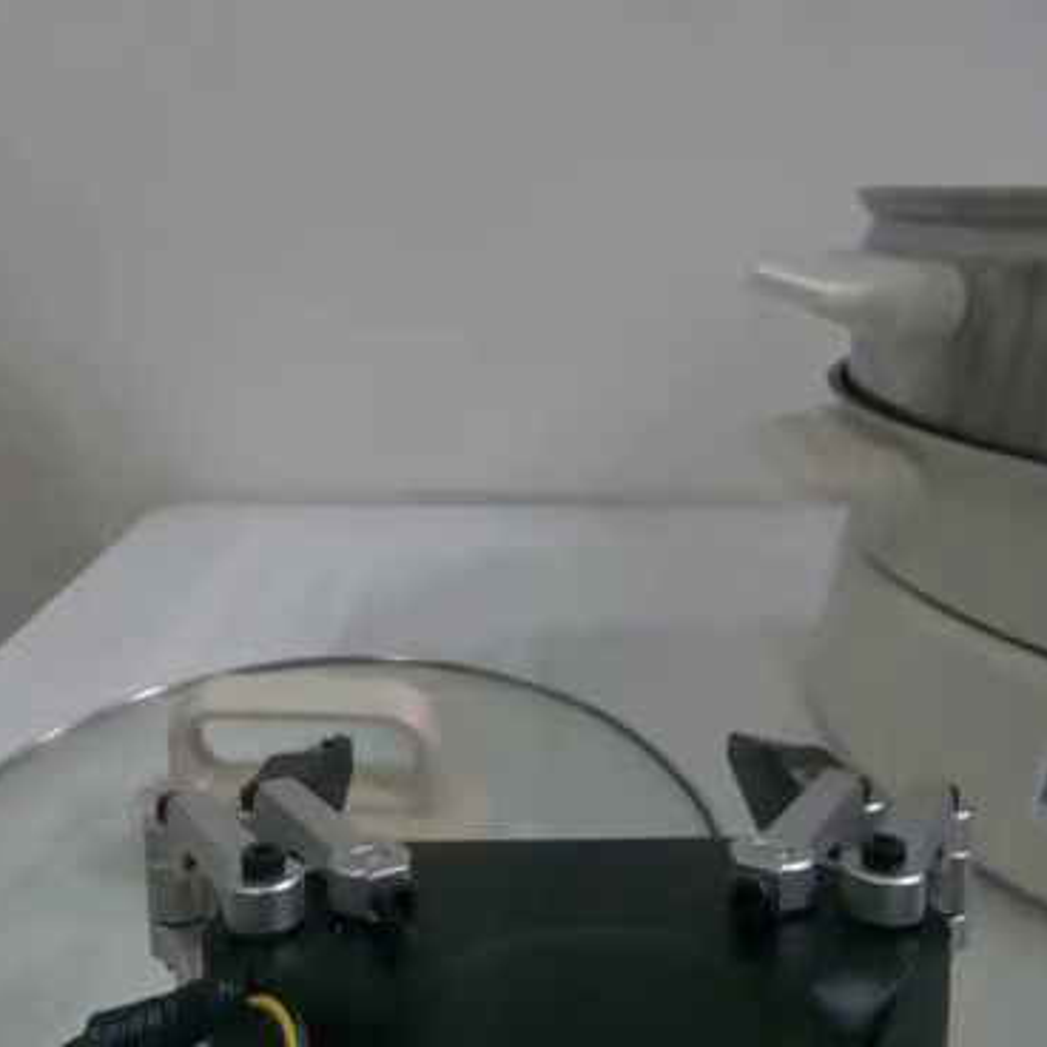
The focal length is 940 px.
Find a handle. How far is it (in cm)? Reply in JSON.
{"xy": [894, 300], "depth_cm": 28.4}
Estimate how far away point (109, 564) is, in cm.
57.9
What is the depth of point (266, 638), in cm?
48.2
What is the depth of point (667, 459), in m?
0.677
